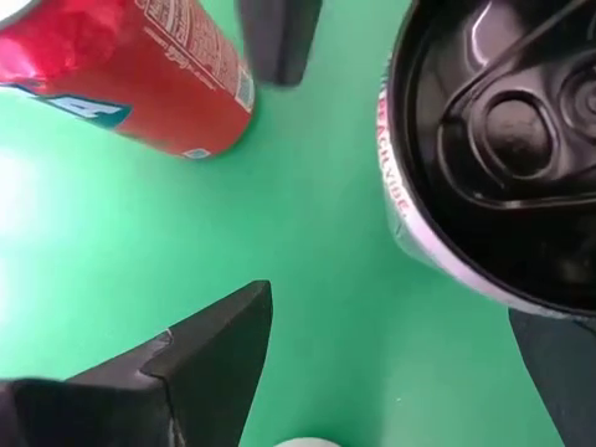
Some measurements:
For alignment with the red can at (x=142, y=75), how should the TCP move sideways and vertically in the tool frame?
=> left 79 millimeters, up 58 millimeters
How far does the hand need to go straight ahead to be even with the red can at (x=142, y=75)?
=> around 40 millimeters
